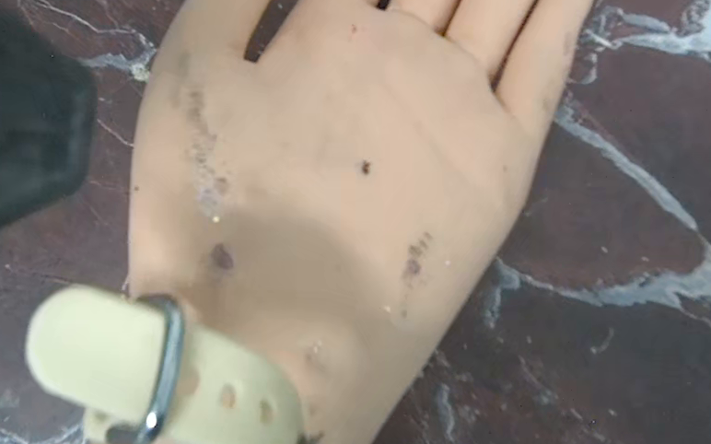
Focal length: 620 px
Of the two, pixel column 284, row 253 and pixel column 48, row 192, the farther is pixel column 284, row 253.
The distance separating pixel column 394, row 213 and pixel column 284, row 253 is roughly 25 mm.
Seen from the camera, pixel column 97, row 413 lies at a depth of 95 mm.
